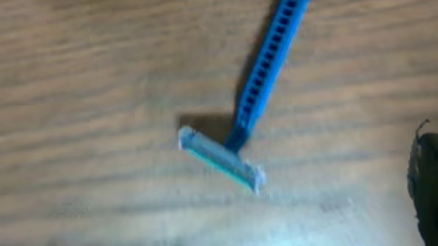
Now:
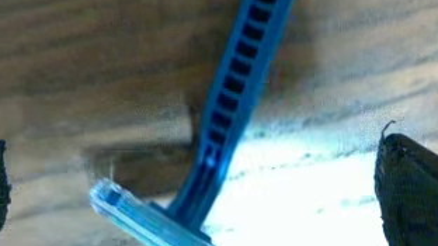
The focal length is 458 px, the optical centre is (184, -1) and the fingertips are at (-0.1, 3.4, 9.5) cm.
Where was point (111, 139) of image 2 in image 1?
[191, 109]
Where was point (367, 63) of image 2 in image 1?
[330, 81]
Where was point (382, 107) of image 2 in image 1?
[339, 106]
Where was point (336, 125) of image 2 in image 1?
[312, 114]
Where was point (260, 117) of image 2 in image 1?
[270, 103]
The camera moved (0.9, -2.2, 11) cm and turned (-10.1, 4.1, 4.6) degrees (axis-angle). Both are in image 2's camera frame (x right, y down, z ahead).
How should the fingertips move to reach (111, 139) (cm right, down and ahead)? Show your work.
Match in image 1: (191, 109)
Lens distortion: small
Without the rotation = (191, 109) rotated by (10.1, -4.1, -4.6) degrees = (164, 27)
Disparity in y = 27 - 139 = -112 px
Pixels from centre = 27 - (-1) = 28 px
Depth = (focal length * move down - pixels from centre * move ahead) / disparity = (458 * (-2.2) - 28 * 11) / (-112) = (-1007.6 - 308) / (-112) = -1315.6 / (-112) = 11.7 cm
Right of the camera = (x - centre x) * depth / focal length = (111 - 184) * 11.7 / 458 = -1.9 cm
Down from the camera = (y - centre y) * depth / focal length = (139 - (-1)) * 11.7 / 458 = 3.6 cm
Offset = (right, down, depth) - fingertips = (-1.9, 3.6, 11.7) - (-0.1, 3.4, 9.5) = (-1.8, 0.2, 2.2) cm
Is that point where the fingertips would close? no
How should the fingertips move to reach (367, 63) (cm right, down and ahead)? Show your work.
Match in image 1: (330, 81)
Lens distortion: small
Without the rotation = (330, 81) rotated by (10.1, -4.1, -4.6) degrees = (296, -12)
Disparity in y = -12 - 63 = -75 px
Pixels from centre = -12 - (-1) = -11 px
Depth = (focal length * move down - pixels from centre * move ahead) / disparity = (458 * (-2.2) - (-11) * 11) / (-75) = (-1007.6 - (-121)) / (-75) = -886.6 / (-75) = 11.8 cm
Right of the camera = (x - centre x) * depth / focal length = (367 - 184) * 11.8 / 458 = 4.7 cm
Down from the camera = (y - centre y) * depth / focal length = (63 - (-1)) * 11.8 / 458 = 1.6 cm
Offset = (right, down, depth) - fingertips = (4.7, 1.6, 11.8) - (-0.1, 3.4, 9.5) = (4.8, -1.8, 2.3) cm
Is that point where the fingertips would close? no
